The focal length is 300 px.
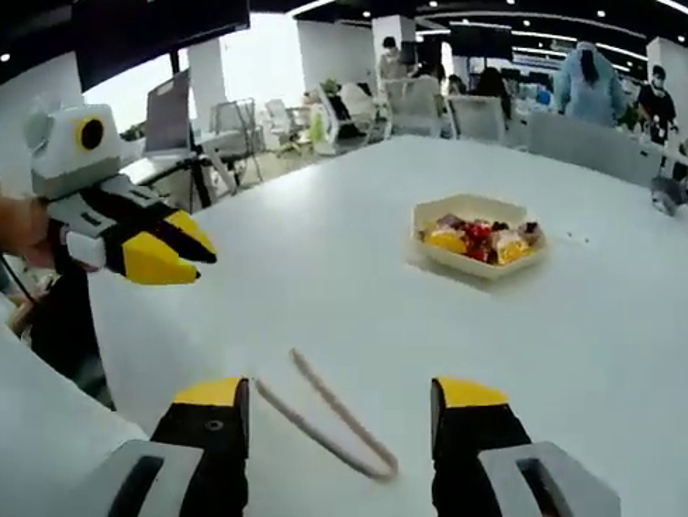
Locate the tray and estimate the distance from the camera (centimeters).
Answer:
(476, 271), 32.8 centimeters

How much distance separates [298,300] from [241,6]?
0.704 metres

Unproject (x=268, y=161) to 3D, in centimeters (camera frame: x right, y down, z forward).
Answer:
(-113.6, -144.2, 418.1)

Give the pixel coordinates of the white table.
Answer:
[616, 372]

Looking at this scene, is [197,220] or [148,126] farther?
[148,126]

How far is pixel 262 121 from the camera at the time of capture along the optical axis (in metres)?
4.411

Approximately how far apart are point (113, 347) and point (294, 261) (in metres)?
0.280

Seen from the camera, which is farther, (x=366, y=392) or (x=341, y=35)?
(x=341, y=35)

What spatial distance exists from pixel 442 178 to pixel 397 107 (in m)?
1.840

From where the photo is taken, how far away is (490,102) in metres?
1.482

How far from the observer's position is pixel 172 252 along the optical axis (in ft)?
0.509

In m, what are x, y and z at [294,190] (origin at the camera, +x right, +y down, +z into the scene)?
(-0.112, -0.153, 0.660)

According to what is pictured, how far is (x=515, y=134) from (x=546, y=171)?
127.6 cm

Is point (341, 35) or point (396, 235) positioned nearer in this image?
point (396, 235)

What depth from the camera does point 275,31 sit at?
4.253 m

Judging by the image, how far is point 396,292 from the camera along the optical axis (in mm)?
339

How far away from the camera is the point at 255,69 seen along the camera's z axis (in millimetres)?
4349

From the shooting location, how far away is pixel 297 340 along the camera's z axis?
28.9cm

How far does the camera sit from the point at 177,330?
306mm
